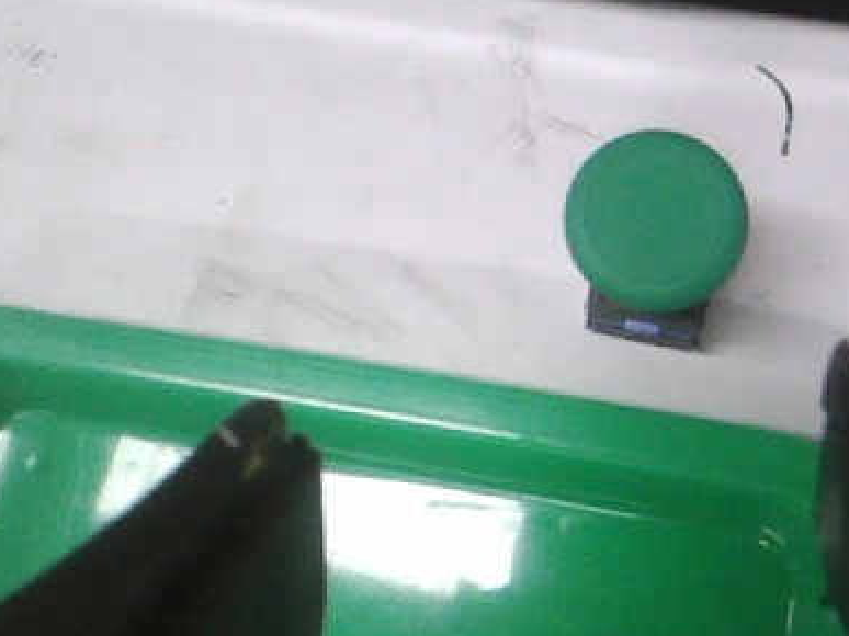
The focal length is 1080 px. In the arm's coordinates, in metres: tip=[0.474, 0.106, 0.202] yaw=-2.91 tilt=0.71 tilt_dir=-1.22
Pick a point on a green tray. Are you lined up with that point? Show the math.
Green tray: pixel (556, 562)
Spot straight below the gripper: (632, 524)
Gap right in the picture ~ -0.020 m
Gap up in the picture ~ -0.009 m
Picture right, in the arm's axes = (cos(yaw), sin(yaw)) = (cos(-2.91), sin(-2.91)) = (-0.973, -0.230)
Picture up, in the arm's axes = (-sin(yaw), cos(yaw)) = (0.230, -0.973)
Move = gap right * picture right + gap up * picture up = -0.020 * (-0.973, -0.230) + (-0.009) * (0.230, -0.973) = (0.017, 0.013) m
New position = tip + move = (0.474, 0.106) + (0.017, 0.013) = (0.491, 0.119) m
Length of the move = sqrt(0.017**2 + 0.013**2) = 0.021 m
Lined up (within 0.02 m)? 0.021 >= 0.02, so no
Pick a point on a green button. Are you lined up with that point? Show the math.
Green button: pixel (659, 211)
Spot straight below the gripper: (632, 524)
Gap right in the picture ~ 0.011 m
Gap up in the picture ~ 0.058 m
Picture right, in the arm's axes = (cos(yaw), sin(yaw)) = (cos(-2.91), sin(-2.91)) = (-0.973, -0.230)
Picture up, in the arm's axes = (-sin(yaw), cos(yaw)) = (0.230, -0.973)
Move = gap right * picture right + gap up * picture up = 0.011 * (-0.973, -0.230) + 0.058 * (0.230, -0.973) = (0.003, -0.059) m
New position = tip + move = (0.474, 0.106) + (0.003, -0.059) = (0.477, 0.047) m
Length of the move = sqrt(0.003**2 + (-0.059)**2) = 0.059 m
Lined up (within 0.02 m)? 0.059 >= 0.02, so no
